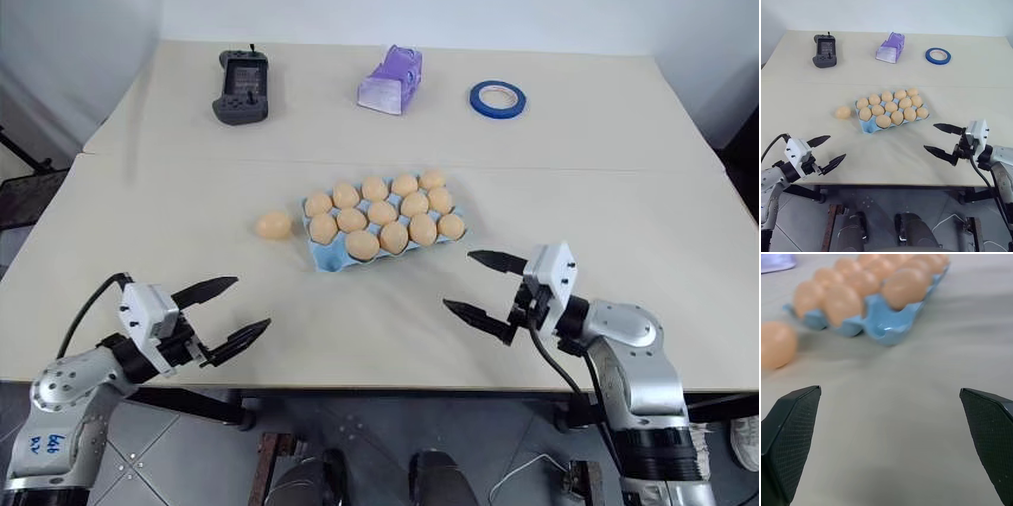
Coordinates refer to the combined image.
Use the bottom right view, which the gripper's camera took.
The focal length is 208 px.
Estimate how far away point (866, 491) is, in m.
0.095
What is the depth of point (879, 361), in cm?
19.9
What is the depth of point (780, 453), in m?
0.061
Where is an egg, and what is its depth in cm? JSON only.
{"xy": [772, 344], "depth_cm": 17.7}
